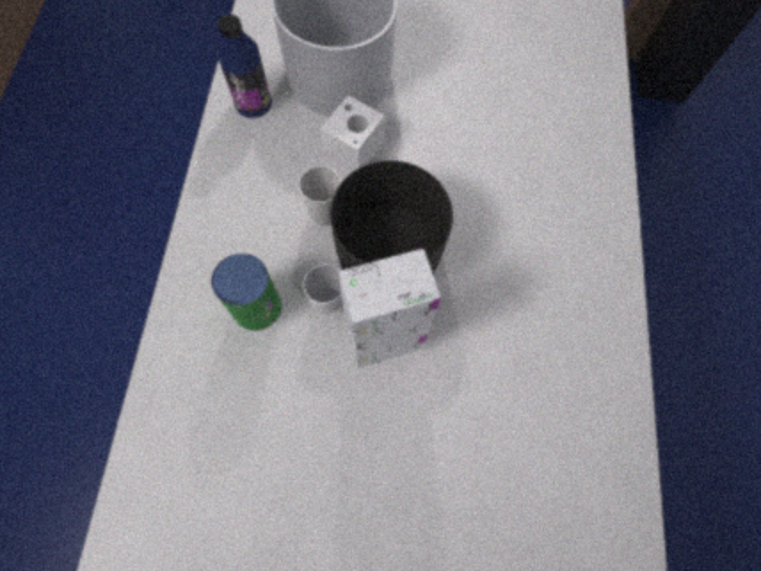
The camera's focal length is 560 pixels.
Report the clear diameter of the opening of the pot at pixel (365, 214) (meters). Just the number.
0.15
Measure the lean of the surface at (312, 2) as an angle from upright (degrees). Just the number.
1
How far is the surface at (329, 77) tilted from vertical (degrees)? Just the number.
1
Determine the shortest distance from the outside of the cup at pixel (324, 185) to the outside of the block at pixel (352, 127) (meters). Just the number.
0.05
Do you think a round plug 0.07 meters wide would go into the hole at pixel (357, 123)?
nope
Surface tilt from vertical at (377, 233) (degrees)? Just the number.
90
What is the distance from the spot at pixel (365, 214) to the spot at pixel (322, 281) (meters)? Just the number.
0.13
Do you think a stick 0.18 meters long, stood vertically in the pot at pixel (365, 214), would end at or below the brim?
nope
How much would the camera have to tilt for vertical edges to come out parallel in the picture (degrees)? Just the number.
70
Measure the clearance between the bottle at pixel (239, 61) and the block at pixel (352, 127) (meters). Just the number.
0.12
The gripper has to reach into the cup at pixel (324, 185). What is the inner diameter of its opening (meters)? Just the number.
0.05
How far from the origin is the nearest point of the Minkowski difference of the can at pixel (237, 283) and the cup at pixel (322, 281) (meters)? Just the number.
0.04
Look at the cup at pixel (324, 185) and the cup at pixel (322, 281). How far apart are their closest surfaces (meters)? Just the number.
0.08
